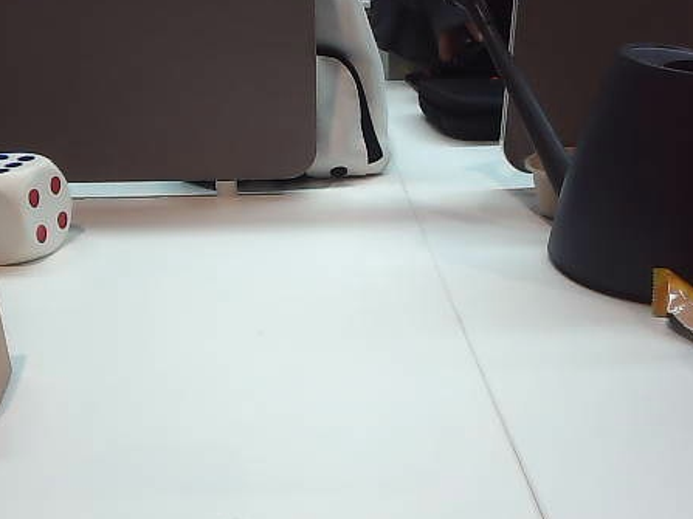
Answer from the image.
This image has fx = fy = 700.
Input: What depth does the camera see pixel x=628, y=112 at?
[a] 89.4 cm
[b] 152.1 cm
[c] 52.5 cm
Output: [c]
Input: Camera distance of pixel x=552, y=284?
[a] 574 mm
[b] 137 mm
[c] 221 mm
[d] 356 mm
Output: [a]
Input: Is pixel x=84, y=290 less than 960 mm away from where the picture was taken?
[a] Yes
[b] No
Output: [a]
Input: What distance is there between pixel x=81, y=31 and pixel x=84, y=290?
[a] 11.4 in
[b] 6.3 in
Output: [a]
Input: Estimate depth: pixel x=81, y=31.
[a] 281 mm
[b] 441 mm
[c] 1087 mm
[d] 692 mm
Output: [d]
